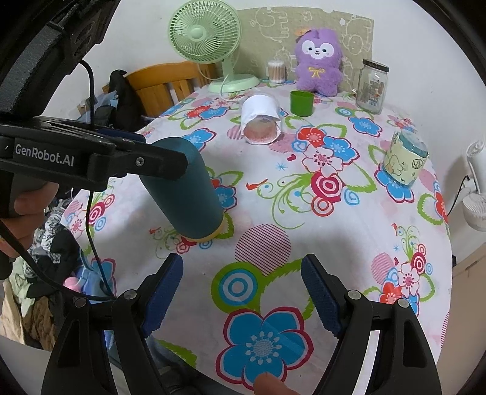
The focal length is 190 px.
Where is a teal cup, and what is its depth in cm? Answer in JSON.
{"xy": [185, 194], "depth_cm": 14.7}
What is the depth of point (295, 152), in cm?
27.9
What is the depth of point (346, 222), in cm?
19.5
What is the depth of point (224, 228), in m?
0.215
